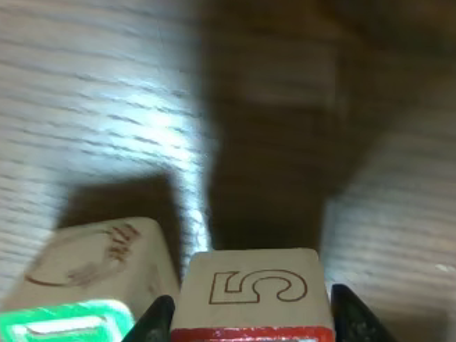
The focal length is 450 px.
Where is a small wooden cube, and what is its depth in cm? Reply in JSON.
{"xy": [253, 334], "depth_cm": 8.0}
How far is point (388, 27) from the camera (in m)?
0.09
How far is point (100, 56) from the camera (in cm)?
9.8
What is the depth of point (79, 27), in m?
0.10
